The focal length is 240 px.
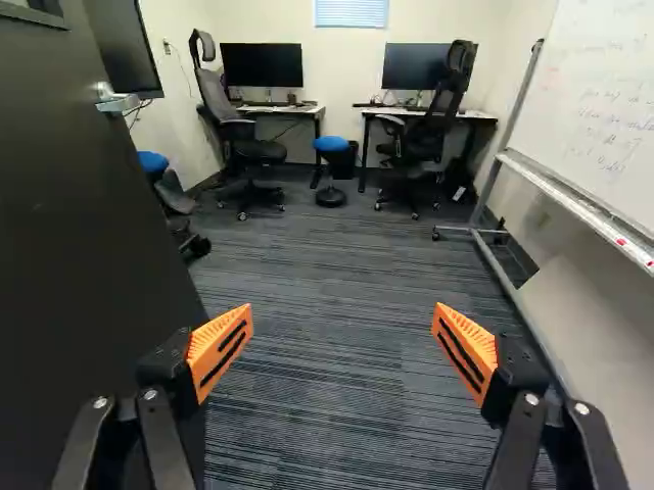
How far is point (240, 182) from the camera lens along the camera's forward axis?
9.304ft

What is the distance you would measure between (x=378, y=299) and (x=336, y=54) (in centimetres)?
255.4

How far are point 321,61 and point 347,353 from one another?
285.5 cm

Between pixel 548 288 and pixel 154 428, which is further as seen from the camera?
pixel 548 288

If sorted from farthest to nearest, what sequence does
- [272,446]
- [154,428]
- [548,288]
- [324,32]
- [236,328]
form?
1. [324,32]
2. [548,288]
3. [272,446]
4. [236,328]
5. [154,428]

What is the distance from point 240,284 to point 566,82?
1.927 meters

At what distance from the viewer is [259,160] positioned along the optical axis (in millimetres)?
1946

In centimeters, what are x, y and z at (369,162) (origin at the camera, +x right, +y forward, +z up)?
(43.2, 306.8, 118.5)

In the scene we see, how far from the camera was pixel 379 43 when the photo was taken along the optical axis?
236.1cm

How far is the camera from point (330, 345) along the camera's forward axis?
1175mm

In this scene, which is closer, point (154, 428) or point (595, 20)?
point (154, 428)

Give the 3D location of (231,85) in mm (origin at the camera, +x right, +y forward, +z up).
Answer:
(-1082, 2530, 1794)

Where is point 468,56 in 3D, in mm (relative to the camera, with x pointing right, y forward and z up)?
(910, 1632, 1364)

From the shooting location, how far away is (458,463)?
816 millimetres

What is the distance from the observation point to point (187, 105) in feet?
7.637

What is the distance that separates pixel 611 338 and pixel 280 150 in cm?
223.6

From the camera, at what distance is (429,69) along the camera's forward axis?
228.4 centimetres

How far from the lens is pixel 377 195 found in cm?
263.9

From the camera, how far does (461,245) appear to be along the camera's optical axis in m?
1.877

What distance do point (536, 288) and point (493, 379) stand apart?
1545mm

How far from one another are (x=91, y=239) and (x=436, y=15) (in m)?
3.119

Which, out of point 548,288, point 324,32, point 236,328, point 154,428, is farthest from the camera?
point 324,32
